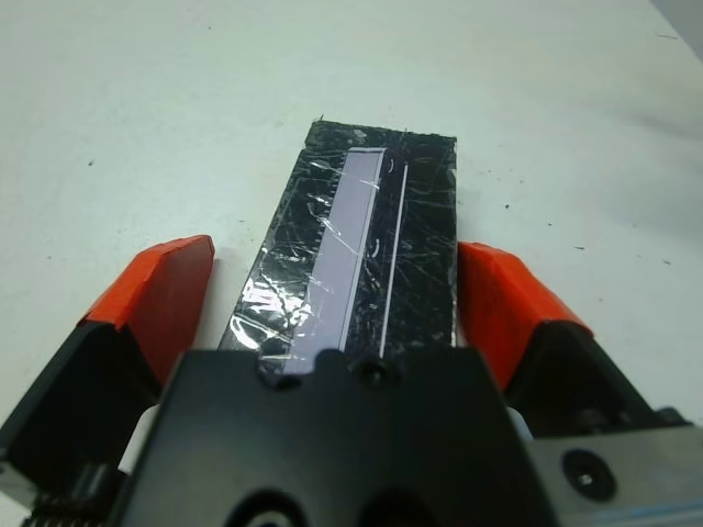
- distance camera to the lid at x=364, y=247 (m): 0.110
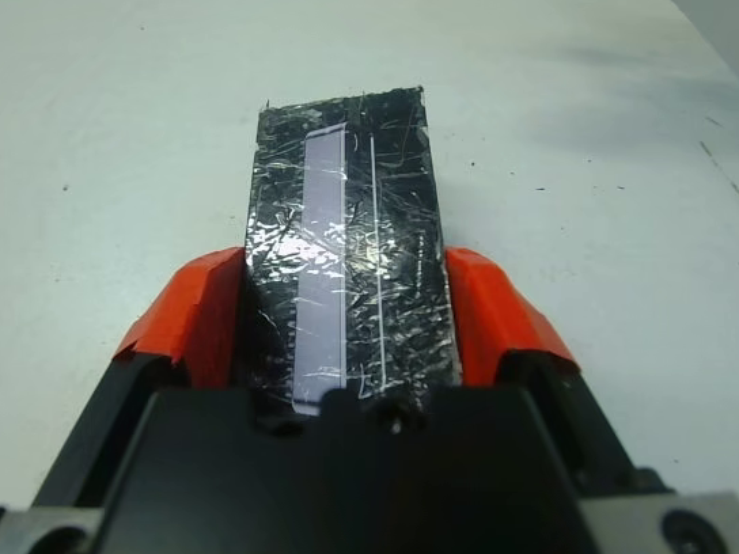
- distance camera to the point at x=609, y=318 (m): 0.151
